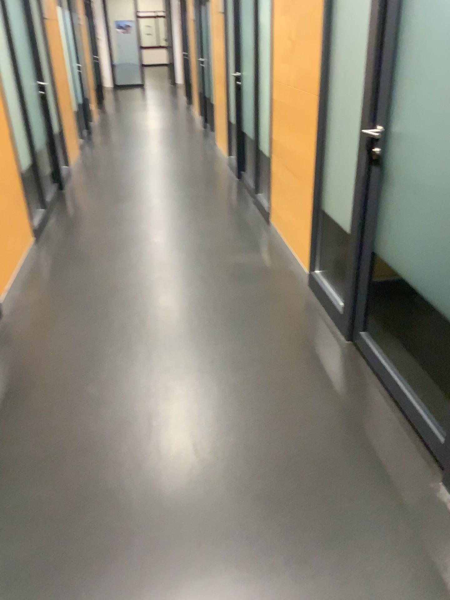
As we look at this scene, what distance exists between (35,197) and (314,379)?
3.40 meters

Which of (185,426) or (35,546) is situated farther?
(185,426)

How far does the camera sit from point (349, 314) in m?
2.36

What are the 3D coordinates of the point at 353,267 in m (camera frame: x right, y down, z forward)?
(0.59, -0.12, 2.25)

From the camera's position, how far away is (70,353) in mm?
2479

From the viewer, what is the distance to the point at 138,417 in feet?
6.72

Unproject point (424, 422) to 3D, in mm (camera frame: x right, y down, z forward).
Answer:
(748, 480, 1861)

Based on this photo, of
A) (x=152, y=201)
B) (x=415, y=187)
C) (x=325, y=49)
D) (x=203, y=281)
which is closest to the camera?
(x=415, y=187)

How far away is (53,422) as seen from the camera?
6.68 feet

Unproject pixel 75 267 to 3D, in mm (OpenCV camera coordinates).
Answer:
(-1017, -179, 3400)

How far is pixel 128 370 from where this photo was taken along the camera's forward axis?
7.70 ft

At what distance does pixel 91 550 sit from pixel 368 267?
1.56m

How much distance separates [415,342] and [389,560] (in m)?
1.20

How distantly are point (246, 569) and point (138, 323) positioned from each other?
1.53 meters

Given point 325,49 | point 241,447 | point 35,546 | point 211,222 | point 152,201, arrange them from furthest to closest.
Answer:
point 152,201, point 211,222, point 325,49, point 241,447, point 35,546

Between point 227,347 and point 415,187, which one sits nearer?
point 415,187

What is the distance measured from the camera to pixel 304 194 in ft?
9.47

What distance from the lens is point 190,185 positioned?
4965mm

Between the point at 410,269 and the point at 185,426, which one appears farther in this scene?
the point at 185,426

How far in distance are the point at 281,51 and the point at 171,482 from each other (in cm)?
238

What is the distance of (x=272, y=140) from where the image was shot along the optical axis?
314cm

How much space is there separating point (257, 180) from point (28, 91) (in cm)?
231

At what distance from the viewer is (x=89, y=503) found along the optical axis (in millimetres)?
1671
